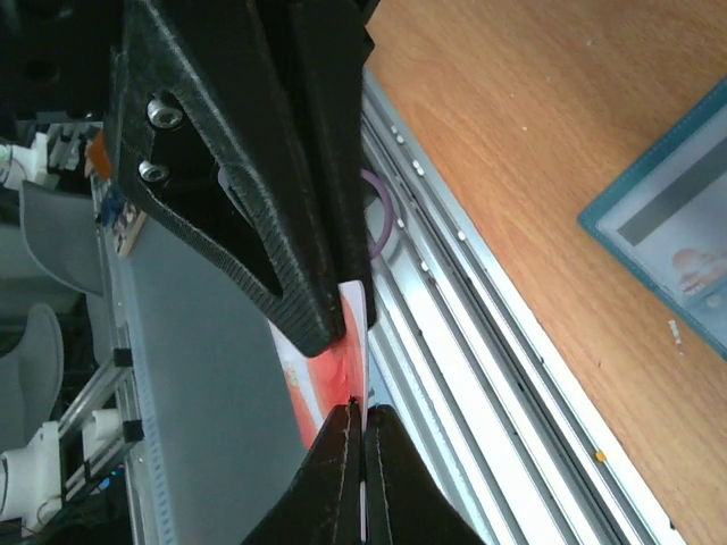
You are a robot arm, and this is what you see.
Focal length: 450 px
What depth would a depth sensor at the camera report for point (x=298, y=320)? Reply in plain English.
Answer:
9.9cm.
how far away is point (x=474, y=352) from the camera in this shot
Reply in plain English.
Answer:
Depth: 30.3cm.
farther from camera: point (x=398, y=17) than point (x=450, y=330)? (Y/N)
Answer:
Y
